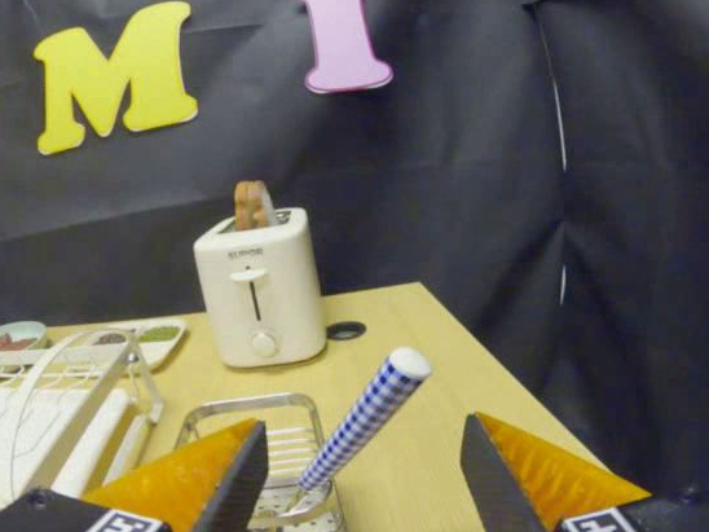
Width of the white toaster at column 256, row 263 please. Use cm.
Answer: That'd be about 12.2 centimetres.
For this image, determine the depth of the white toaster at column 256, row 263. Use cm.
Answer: Somewhere near 39.6 centimetres.
